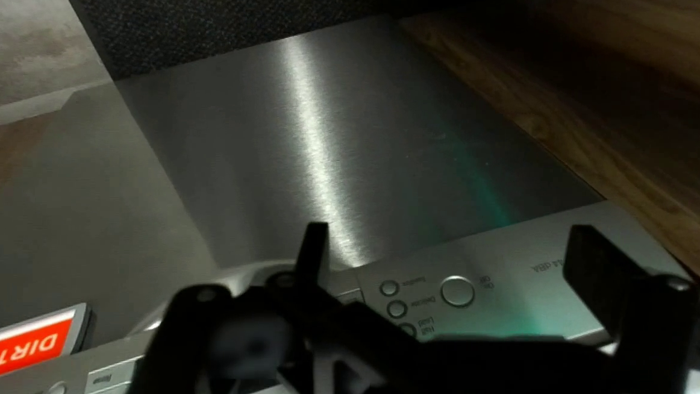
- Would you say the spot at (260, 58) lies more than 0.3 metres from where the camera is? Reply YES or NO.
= YES.
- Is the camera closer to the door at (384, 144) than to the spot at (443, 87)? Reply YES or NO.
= YES.
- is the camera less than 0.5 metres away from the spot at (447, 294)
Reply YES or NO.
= YES.
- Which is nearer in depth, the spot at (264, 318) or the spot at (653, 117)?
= spot at (264, 318)
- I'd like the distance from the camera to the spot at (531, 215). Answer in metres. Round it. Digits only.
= 0.34
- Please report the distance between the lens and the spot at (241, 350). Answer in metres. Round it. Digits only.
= 0.11
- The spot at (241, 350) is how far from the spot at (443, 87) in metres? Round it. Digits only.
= 0.49
